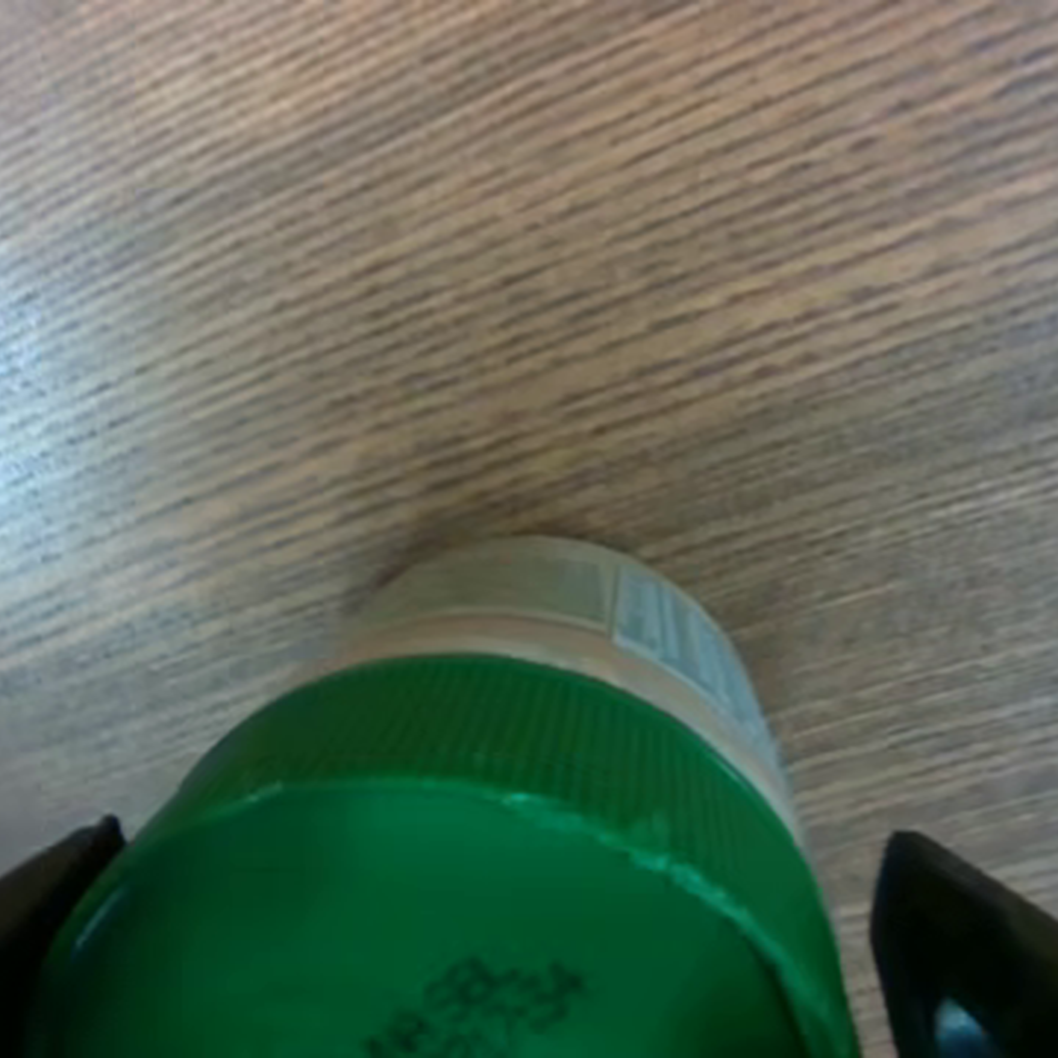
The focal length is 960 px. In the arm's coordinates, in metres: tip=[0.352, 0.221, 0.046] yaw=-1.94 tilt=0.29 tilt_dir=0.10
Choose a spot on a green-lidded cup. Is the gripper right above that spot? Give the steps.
Green-lidded cup: pixel (468, 865)
Going straight down, the gripper lands at: (550, 689)
Gap right in the picture: about 0.002 m
Gap up in the picture: about 0.018 m (measured in the arm's xy plane; from this camera angle, the point appears below the landing spot)
Picture right, in the arm's axes = (cos(yaw), sin(yaw)) = (cos(-1.94), sin(-1.94)) = (-0.361, -0.933)
Picture up, in the arm's axes = (-sin(yaw), cos(yaw)) = (0.933, -0.361)
Move = gap right * picture right + gap up * picture up = 0.002 * (-0.361, -0.933) + 0.018 * (0.933, -0.361) = (0.016, -0.008) m
New position = tip + move = (0.352, 0.221) + (0.016, -0.008) = (0.368, 0.213) m
Length of the move = sqrt(0.016^2 + (-0.008)^2) = 0.018 m
Lined up (within 0.02 m)? 0.018 < 0.02, so yes
